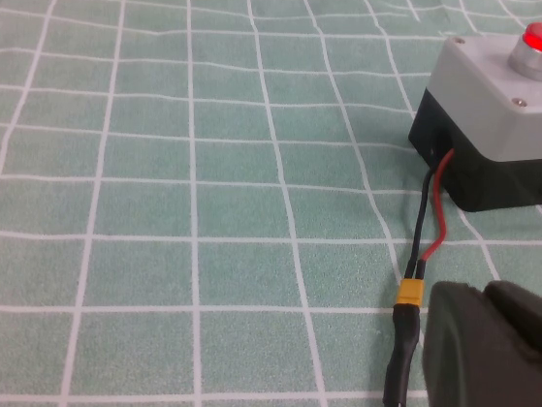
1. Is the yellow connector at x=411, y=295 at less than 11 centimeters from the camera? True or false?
false
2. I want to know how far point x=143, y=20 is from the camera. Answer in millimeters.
The depth is 421 millimeters.
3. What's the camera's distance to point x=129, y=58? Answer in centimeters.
Approximately 38.2 centimeters.
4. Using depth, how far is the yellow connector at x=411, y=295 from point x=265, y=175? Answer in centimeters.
The distance is about 10.1 centimeters.
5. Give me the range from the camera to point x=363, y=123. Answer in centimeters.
36.3 centimeters or so.
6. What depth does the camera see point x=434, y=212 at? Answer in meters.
Point x=434, y=212 sits about 0.313 meters away.
